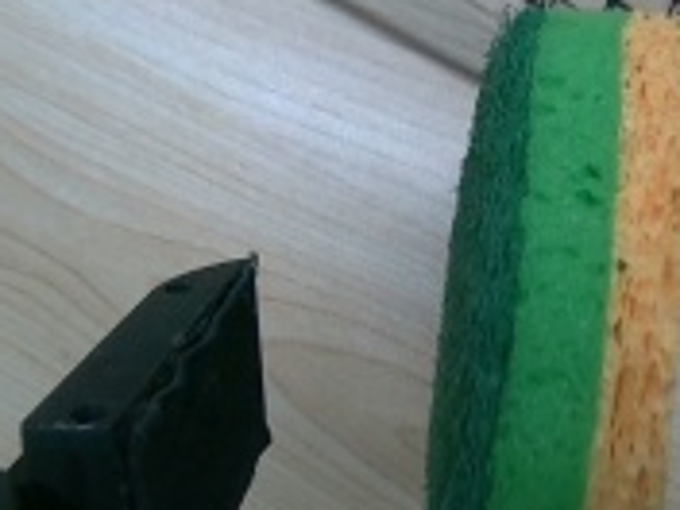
proximity winner pixel (113, 303) vs the sponge at (554, 314): sponge at (554, 314)
pixel (314, 144) or pixel (519, 392) in front: pixel (519, 392)
pixel (492, 303) depth (from camera) (cm): 9.7
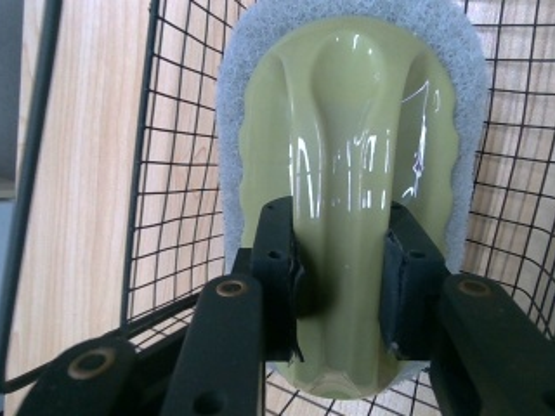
proximity winner pixel (484, 227) vs the scrubber at (351, 174): scrubber at (351, 174)
pixel (493, 134) or pixel (198, 167) in front: pixel (493, 134)
pixel (70, 51) depth (from camera) (cm): 27.5
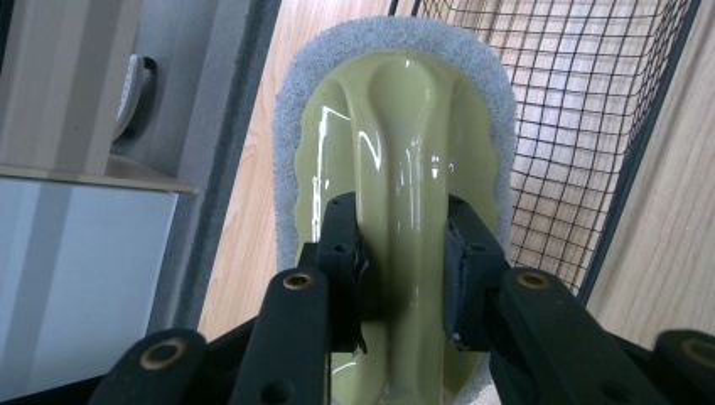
proximity winner pixel (333, 193) vs pixel (265, 140): pixel (333, 193)
pixel (478, 19) or pixel (54, 329) in front: pixel (478, 19)
pixel (489, 294) depth (from camera) (cm): 7.6
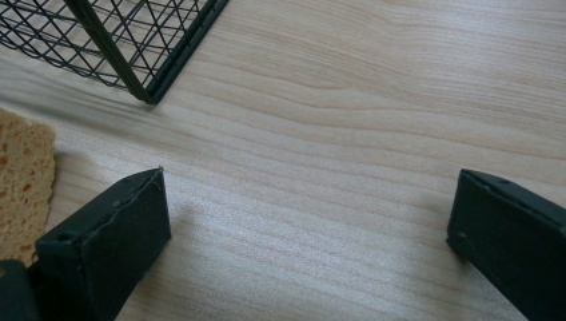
proximity winner the sponge at (22, 187) vs pixel (557, 94): sponge at (22, 187)
pixel (338, 225) depth (from camera) (cm): 9.6
